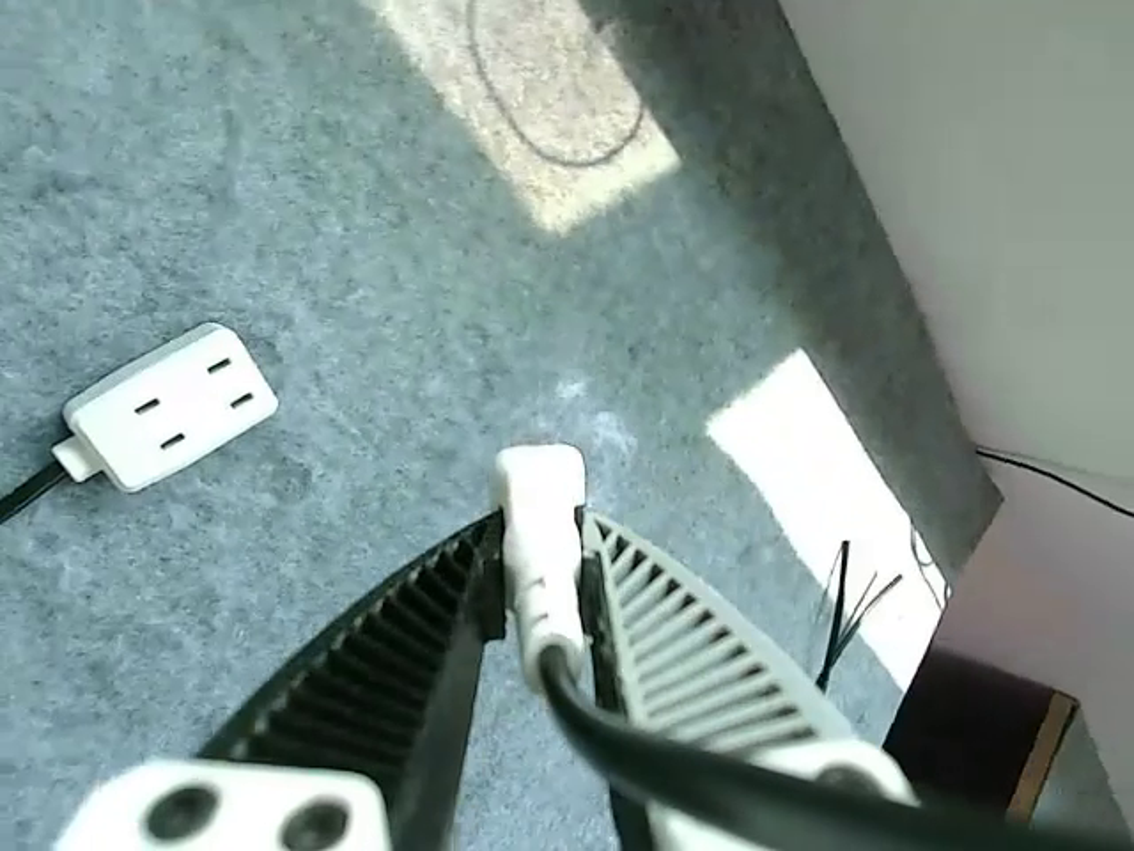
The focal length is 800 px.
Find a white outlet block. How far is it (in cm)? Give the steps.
Pixel: (170, 406)
Endpoints: (127, 365), (188, 465)
Size in the image = √((188 − 127)² + (465 − 365)²) = 117 px
True size ≈ 3.2 cm
Distance from the camera = focal length × true size ÷ size in the image = 800 × 3.2 ÷ 117 = 21.9 cm
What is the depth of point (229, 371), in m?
0.231
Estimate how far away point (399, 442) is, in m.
0.293
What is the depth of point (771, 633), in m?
0.474
